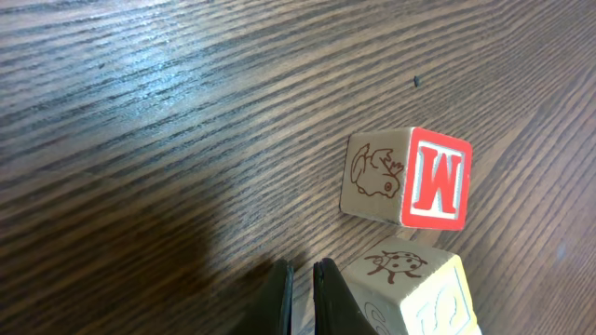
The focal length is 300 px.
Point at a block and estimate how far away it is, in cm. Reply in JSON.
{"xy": [408, 163], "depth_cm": 8.9}
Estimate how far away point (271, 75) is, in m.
0.10
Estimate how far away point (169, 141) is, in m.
0.09
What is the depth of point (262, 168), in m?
0.10
